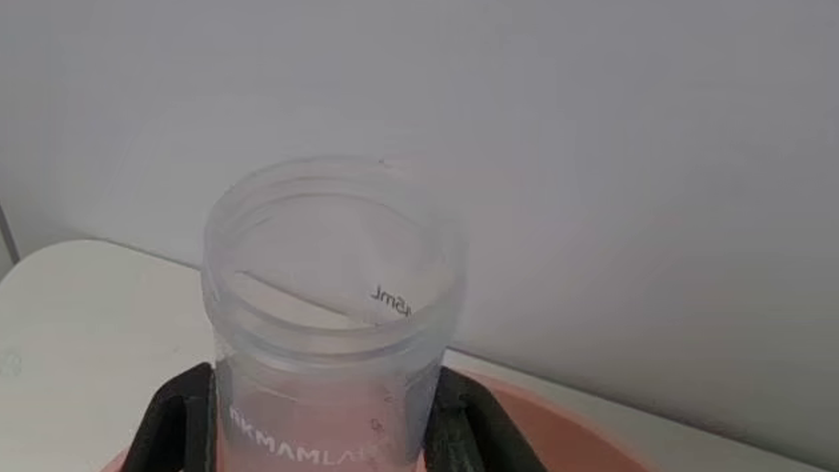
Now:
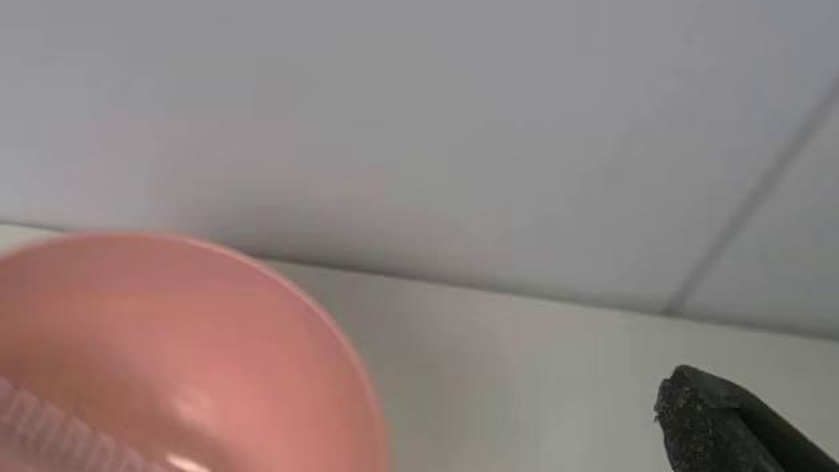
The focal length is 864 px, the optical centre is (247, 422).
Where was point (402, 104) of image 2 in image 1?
out of view
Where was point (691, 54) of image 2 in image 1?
out of view
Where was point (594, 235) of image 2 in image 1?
out of view
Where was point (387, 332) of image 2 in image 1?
out of view
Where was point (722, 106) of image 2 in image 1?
out of view
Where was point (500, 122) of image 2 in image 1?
out of view
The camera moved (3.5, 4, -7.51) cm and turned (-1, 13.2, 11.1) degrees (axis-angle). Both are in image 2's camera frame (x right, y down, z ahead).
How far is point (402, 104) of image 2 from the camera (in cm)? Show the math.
Match in image 1: out of view, so can't triangulate
Depth by eye: about 29.9 cm
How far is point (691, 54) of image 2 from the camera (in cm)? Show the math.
Match in image 1: out of view, so can't triangulate
Depth by eye: about 27.2 cm
